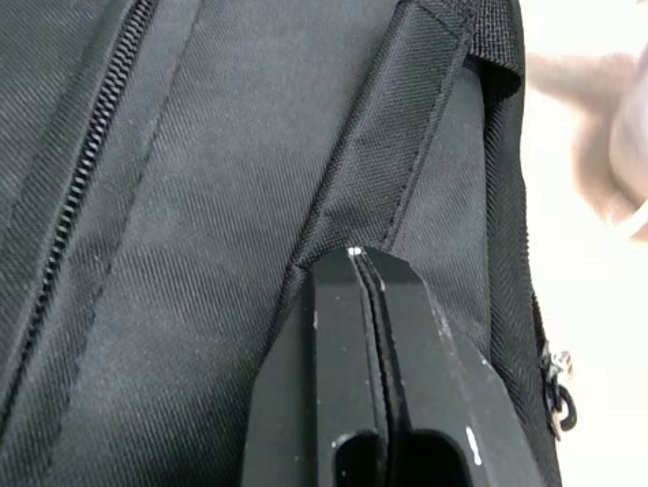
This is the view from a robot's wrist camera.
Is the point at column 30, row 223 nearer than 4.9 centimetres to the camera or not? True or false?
false
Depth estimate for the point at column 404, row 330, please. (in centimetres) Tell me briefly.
Approximately 6.8 centimetres.
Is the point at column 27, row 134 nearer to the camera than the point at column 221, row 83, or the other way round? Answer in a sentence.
The point at column 27, row 134 is closer.
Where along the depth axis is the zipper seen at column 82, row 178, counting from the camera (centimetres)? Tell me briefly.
Looks like 8.7 centimetres.
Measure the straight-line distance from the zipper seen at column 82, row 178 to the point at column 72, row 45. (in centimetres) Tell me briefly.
Just about 3.2 centimetres.
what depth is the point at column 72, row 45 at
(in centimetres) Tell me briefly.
10.0 centimetres or so.
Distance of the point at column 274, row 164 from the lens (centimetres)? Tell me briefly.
Approximately 10.4 centimetres.
